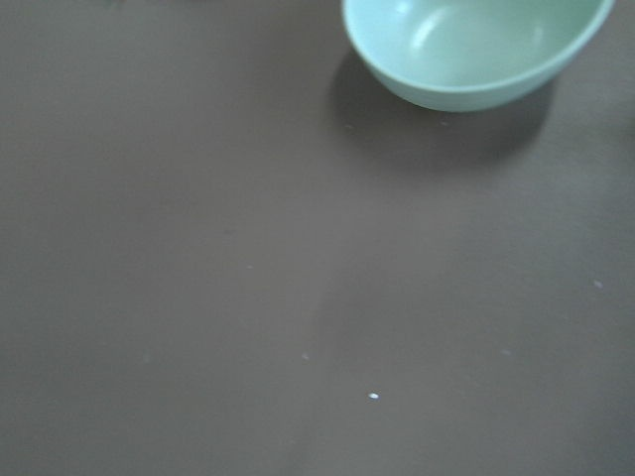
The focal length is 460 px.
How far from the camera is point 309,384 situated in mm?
255

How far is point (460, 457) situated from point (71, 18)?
0.455 meters

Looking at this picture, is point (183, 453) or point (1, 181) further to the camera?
point (1, 181)

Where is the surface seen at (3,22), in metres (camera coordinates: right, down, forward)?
(-0.299, -0.203, 0.431)

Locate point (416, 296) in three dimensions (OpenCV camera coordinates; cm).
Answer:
(5.4, 3.3, 25.4)

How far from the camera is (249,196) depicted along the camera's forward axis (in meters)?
0.301

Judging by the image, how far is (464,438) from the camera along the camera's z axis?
0.744ft

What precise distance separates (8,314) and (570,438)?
35.8cm

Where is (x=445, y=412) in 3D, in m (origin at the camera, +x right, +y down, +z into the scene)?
(0.064, 0.089, 0.232)

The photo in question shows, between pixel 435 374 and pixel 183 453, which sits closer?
pixel 435 374

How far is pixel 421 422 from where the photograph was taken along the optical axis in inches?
9.21

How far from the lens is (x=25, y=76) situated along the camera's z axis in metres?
0.398

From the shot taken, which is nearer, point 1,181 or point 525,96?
point 525,96

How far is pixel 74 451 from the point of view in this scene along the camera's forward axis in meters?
0.280

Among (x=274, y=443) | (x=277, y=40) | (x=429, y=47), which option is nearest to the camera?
(x=274, y=443)

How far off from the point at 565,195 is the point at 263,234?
0.175 meters

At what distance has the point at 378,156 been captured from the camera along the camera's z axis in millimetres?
285

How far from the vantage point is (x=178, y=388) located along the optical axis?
27.4 centimetres

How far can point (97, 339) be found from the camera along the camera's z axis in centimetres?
29.9

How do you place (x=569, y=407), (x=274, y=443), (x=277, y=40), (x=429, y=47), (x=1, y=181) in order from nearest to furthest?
(x=569, y=407), (x=274, y=443), (x=429, y=47), (x=277, y=40), (x=1, y=181)

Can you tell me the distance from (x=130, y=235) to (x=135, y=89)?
0.122 meters

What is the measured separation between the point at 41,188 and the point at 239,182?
16.7 centimetres

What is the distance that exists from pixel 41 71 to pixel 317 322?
33.3 centimetres
